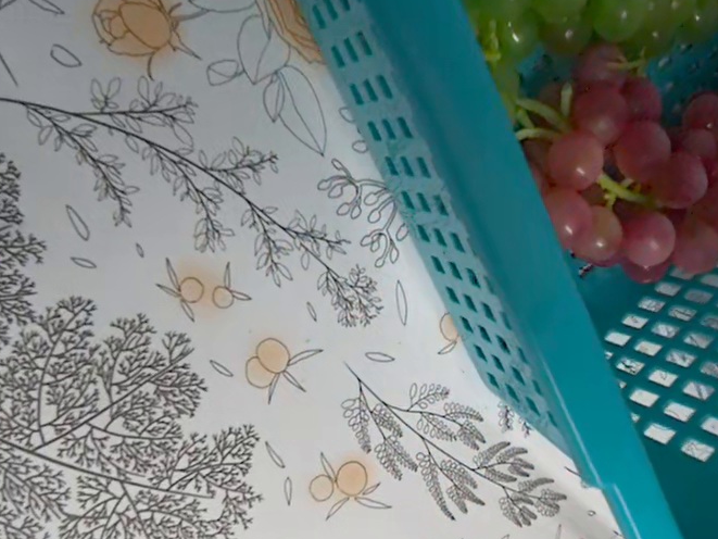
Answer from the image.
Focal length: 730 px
Behind the surface at (79, 370), at a greater camera distance, sits the surface at (582, 122), by 40 mm.
The range from the camera to the surface at (562, 478) is 280 mm.
The surface at (311, 278) lies at a distance from the surface at (110, 368) of about 63 mm.
